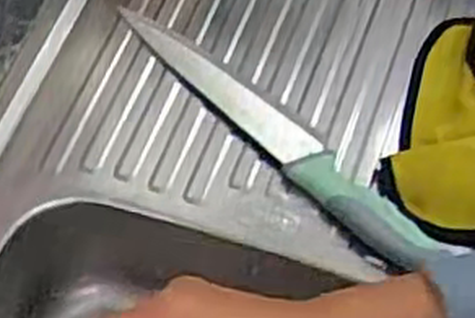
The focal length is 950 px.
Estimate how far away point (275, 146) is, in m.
0.663
